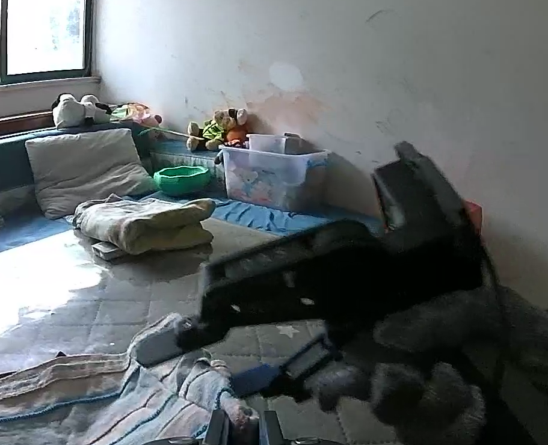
Q: Give a pixel on a plastic box, and its distance along the optical axis in m.
A: (277, 180), 1.94 m
Q: Find the distance between the folded yellowish blanket and the camera. Answer in m.
A: 0.60 m
Q: Depth reading at the green bowl? Answer in m.
A: 2.08 m
